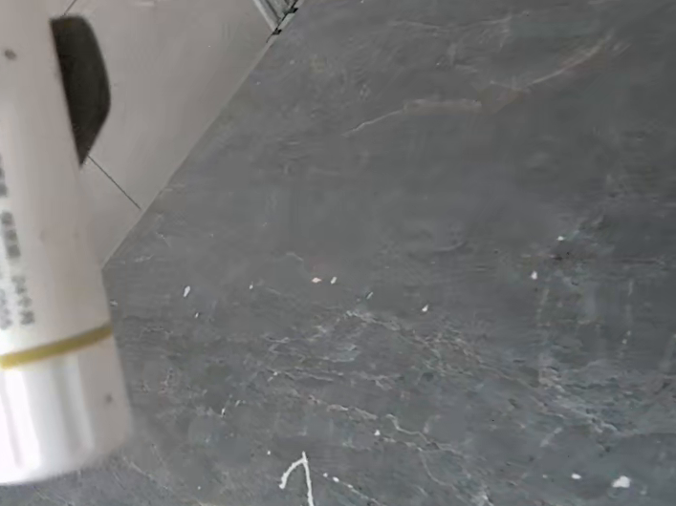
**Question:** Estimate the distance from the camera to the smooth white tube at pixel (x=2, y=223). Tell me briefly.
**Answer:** It's 7.2cm away.

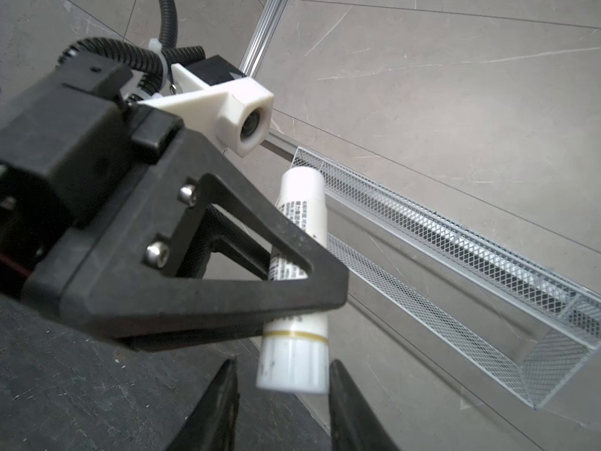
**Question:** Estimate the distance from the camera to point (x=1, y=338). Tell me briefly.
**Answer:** It's 31.9cm away.

